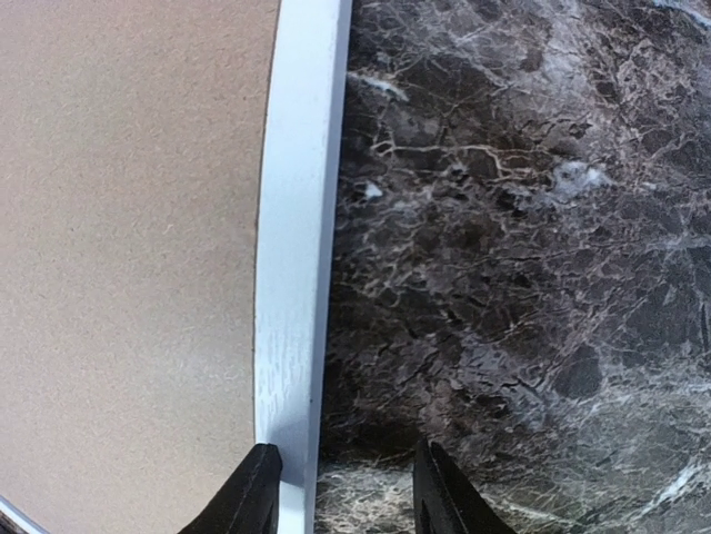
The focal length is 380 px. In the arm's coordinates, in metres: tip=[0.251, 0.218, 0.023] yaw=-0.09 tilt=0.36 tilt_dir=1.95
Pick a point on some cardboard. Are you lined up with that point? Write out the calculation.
Cardboard: at (134, 99)
Going straight down, the gripper lands at: (354, 435)
Gap right in the image ≈ -0.070 m
Gap up in the image ≈ 0.103 m
Image right, in the arm's axes = (cos(yaw), sin(yaw)) = (cos(-0.09), sin(-0.09)) = (0.996, -0.090)
Image up, in the arm's axes = (-sin(yaw), cos(yaw)) = (0.090, 0.996)
Move = gap right * image right + gap up * image up = -0.070 * (0.996, -0.090) + 0.103 * (0.090, 0.996) = (-0.060, 0.109) m
New position = tip + move = (0.251, 0.218) + (-0.060, 0.109) = (0.191, 0.327) m
Distance to move = sqrt((-0.060)^2 + 0.109^2) = 0.124 m
Lined up (within 0.02 m)? 0.124 >= 0.02, so no
